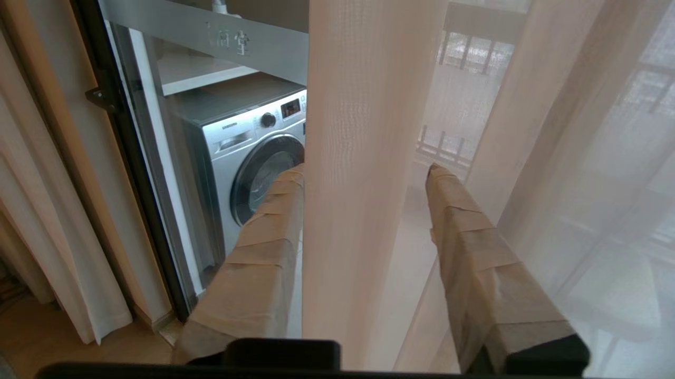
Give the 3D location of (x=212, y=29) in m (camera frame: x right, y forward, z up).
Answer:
(-0.215, 0.570, 0.276)

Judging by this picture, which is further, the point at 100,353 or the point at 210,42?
the point at 100,353

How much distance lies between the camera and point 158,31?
65.3cm

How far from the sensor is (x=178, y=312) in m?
1.355

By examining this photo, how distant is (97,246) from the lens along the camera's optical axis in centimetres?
113.1

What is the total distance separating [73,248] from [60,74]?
57.6 centimetres

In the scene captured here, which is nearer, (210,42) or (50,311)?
(210,42)

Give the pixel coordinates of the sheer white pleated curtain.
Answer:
(364, 158)

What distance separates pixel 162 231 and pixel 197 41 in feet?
2.207

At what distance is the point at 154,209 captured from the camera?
3.325 ft

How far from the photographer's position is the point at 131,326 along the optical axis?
4.487 ft

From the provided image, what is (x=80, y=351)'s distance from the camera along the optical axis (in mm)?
1285

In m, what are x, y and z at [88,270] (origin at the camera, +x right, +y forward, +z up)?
(-0.854, 1.150, -0.261)

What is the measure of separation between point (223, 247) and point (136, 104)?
71.9cm

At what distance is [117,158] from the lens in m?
0.967

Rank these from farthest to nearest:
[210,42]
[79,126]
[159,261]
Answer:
[159,261] > [79,126] > [210,42]

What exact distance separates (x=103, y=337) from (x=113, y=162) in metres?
0.792

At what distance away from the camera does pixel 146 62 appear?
2.748ft
